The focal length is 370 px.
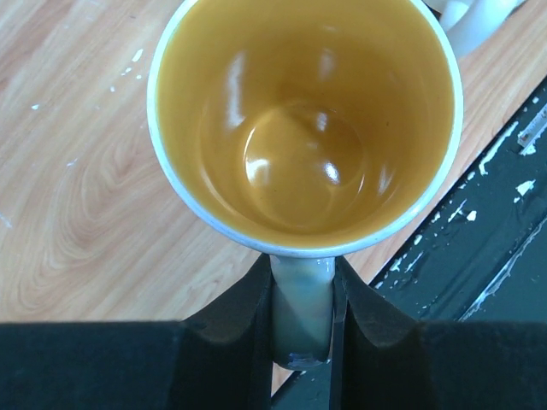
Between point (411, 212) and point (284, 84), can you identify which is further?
point (284, 84)

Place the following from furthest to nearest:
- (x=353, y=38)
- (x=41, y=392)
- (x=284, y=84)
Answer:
(x=284, y=84)
(x=353, y=38)
(x=41, y=392)

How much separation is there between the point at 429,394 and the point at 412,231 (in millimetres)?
230

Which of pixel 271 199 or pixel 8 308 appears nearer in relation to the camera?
pixel 271 199

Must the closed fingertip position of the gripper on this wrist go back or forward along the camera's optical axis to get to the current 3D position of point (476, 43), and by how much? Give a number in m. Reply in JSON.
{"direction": "forward", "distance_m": 0.028}

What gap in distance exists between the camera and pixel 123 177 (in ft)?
0.803

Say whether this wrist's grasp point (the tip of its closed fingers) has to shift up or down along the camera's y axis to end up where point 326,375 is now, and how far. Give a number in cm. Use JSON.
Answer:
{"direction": "down", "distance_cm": 9.8}

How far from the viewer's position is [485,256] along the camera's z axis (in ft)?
0.807

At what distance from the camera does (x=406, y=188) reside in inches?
4.29

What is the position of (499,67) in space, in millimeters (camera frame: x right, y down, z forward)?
(156, -95, 240)

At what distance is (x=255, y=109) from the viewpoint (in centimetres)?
14.8

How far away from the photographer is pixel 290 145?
6.02 inches

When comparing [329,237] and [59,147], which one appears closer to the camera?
[329,237]

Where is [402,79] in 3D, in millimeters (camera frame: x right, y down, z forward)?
(42, -40, 116)

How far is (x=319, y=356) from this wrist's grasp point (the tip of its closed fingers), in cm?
4.4

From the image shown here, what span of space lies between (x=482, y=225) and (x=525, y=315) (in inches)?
2.85

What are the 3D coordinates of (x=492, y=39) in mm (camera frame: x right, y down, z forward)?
(150, -114, 238)

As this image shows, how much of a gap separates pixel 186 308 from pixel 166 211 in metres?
0.066

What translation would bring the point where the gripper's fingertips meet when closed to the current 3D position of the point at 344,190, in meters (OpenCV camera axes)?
(0.015, -0.026, 0.001)

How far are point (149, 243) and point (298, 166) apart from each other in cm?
13.7

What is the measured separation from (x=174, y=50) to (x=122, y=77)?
0.157 metres

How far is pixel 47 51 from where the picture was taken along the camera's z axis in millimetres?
241

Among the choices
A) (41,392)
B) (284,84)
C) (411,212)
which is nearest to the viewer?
(41,392)

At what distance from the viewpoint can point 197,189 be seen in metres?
0.107

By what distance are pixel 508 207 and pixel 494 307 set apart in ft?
0.233

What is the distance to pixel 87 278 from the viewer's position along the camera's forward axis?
0.248m

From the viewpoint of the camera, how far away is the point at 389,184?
12.5 centimetres
